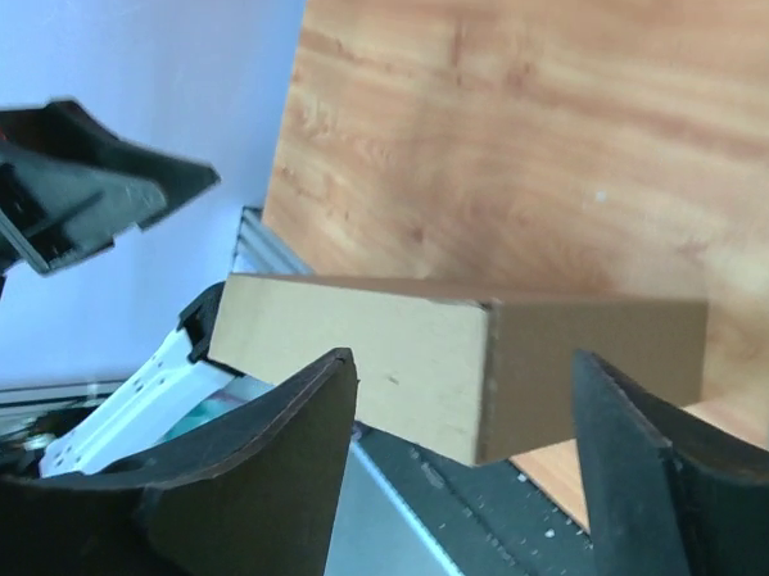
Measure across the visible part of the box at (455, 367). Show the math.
Actual size: about 5.8 cm
Opposite edges: (450, 457), (459, 301)
Apparent size = sqrt((459 - 450)^2 + (457 - 301)^2) = 156 px
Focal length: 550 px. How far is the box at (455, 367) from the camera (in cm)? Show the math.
Distance from the camera = focal length * actual size / apparent size = 550 * 5.8 / 156 = 20.4 cm
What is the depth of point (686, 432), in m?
0.087
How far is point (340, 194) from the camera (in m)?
0.624
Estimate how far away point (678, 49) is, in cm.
33.4
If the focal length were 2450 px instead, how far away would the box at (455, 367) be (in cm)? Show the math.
Distance from the camera = focal length * actual size / apparent size = 2450 * 5.8 / 156 = 91.1 cm
